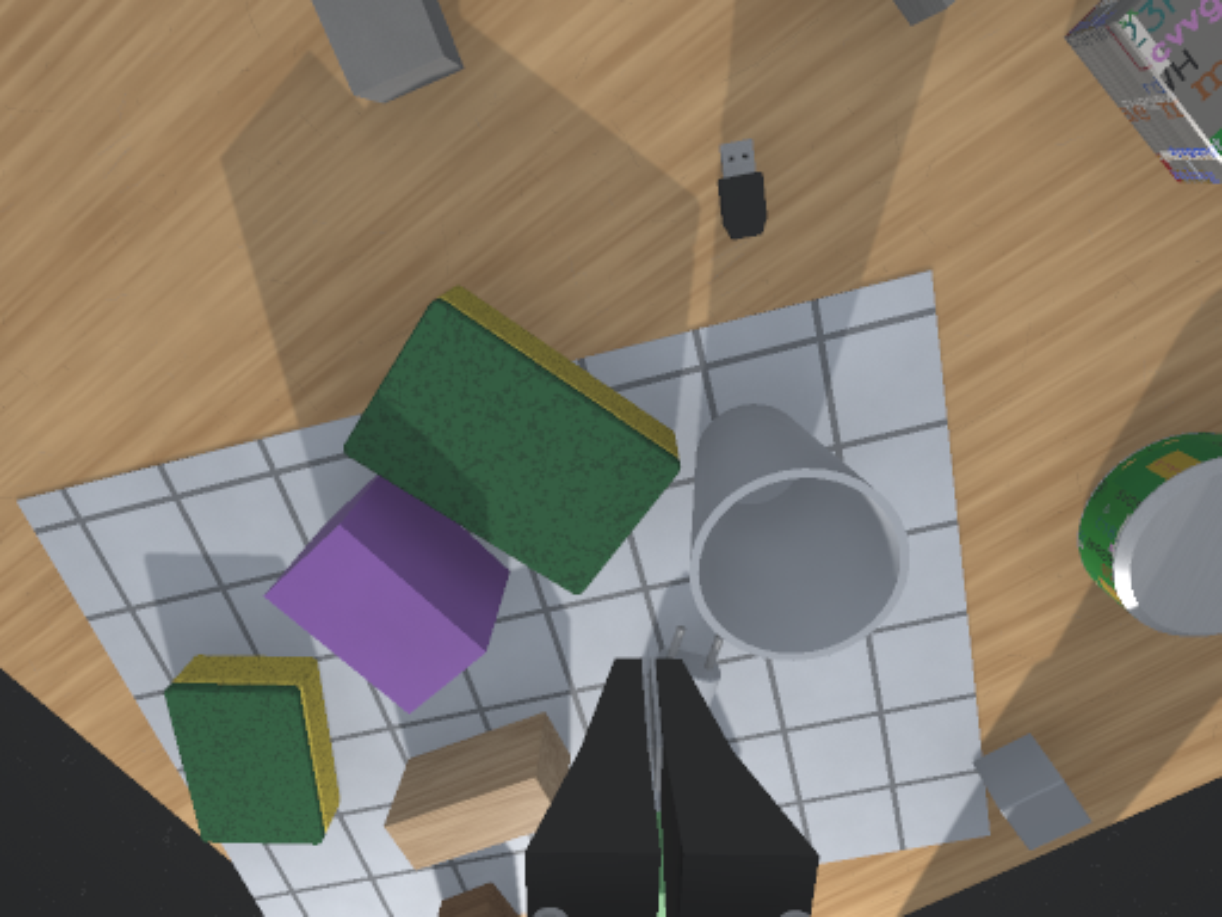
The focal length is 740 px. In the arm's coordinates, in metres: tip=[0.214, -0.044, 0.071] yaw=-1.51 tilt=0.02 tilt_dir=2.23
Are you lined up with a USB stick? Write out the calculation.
USB stick: pixel (741, 192)
Spot straight below the gripper: (639, 473)
Gap right in the picture ≈ 0.036 m
Gap up in the picture ≈ 0.103 m
Picture right, in the arm's axes = (cos(yaw), sin(yaw)) = (cos(-1.51), sin(-1.51)) = (0.061, -0.998)
Picture up, in the arm's axes = (-sin(yaw), cos(yaw)) = (0.998, 0.061)
Move = gap right × picture right + gap up × picture up = 0.036 × (0.061, -0.998) + 0.103 × (0.998, 0.061) = (0.105, -0.030) m
Target = tip + move = (0.214, -0.044) + (0.105, -0.030) = (0.319, -0.074) m
Length of the move = √(0.105² + (-0.030)²) = 0.109 m
Lined up (within 0.02 m)? 0.109 ≥ 0.02, so no
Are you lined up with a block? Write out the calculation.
Block: pixel (395, 593)
Spot straight below the gripper: (639, 473)
Gap right in the picture ≈ -0.093 m
Gap up in the picture ≈ -0.042 m
Picture right, in the arm's axes = (cos(yaw), sin(yaw)) = (cos(-1.51), sin(-1.51)) = (0.061, -0.998)
Picture up, in the arm's axes = (-sin(yaw), cos(yaw)) = (0.998, 0.061)
Move = gap right × picture right + gap up × picture up = -0.093 × (0.061, -0.998) + (-0.042) × (0.998, 0.061) = (-0.048, 0.090) m
Target = tip + move = (0.214, -0.044) + (-0.048, 0.090) = (0.166, 0.046) m
Length of the move = √((-0.048)² + 0.090²) = 0.102 m
Lined up (within 0.02 m)? 0.102 ≥ 0.02, so no
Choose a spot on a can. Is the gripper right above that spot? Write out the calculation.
Can: pixel (1161, 533)
Spot straight below the gripper: (639, 473)
Gap right in the picture ≈ 0.213 m
Gap up in the picture ≈ -0.023 m
Picture right, in the arm's axes = (cos(yaw), sin(yaw)) = (cos(-1.51), sin(-1.51)) = (0.061, -0.998)
Picture up, in the arm's axes = (-sin(yaw), cos(yaw)) = (0.998, 0.061)
Move = gap right × picture right + gap up × picture up = 0.213 × (0.061, -0.998) + (-0.023) × (0.998, 0.061) = (-0.010, -0.214) m
Target = tip + move = (0.214, -0.044) + (-0.010, -0.214) = (0.204, -0.258) m
Length of the move = √((-0.010)² + (-0.214)²) = 0.214 m
Lined up (within 0.02 m)? 0.214 ≥ 0.02, so no
